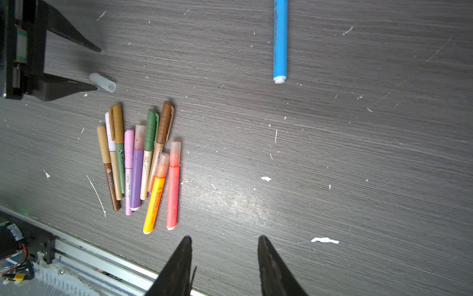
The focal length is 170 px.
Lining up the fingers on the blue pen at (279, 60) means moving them 5.9 cm to the right and 8.8 cm up.
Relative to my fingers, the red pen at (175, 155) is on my left.
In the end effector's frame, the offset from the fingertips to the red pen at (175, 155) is 8.3 cm to the left, 3.1 cm down and 15.5 cm forward.
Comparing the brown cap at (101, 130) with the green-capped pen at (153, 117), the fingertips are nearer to the green-capped pen.
